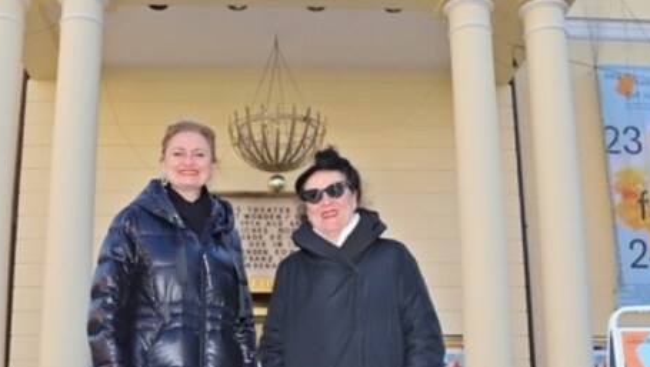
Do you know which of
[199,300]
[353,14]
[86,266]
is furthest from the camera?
[353,14]

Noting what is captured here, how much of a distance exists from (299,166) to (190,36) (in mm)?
2030

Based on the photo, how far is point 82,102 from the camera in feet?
27.8

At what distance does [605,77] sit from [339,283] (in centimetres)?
956

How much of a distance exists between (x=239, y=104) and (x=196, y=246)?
866 cm

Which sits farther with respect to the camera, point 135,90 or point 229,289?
point 135,90

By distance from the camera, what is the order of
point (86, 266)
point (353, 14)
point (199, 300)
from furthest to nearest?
point (353, 14), point (86, 266), point (199, 300)

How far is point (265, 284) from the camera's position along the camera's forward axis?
11.3m

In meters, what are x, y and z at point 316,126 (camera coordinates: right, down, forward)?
(-0.10, -0.68, 11.00)

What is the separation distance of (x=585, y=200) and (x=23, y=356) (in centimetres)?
710

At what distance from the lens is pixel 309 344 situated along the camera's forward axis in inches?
126

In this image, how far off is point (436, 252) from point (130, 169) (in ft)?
13.0

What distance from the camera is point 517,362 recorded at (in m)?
11.2

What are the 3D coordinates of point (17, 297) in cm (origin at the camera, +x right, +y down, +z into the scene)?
(-370, 138, 1102)

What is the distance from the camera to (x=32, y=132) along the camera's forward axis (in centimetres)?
1149

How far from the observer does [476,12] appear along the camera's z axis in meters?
9.15

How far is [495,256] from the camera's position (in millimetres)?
8526

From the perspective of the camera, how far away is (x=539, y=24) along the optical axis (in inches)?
365

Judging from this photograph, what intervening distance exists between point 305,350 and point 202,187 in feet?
2.31

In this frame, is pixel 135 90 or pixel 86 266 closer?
pixel 86 266

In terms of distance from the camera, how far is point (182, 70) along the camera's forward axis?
11847mm

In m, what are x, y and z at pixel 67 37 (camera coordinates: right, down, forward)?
(-2.42, -1.37, 8.67)
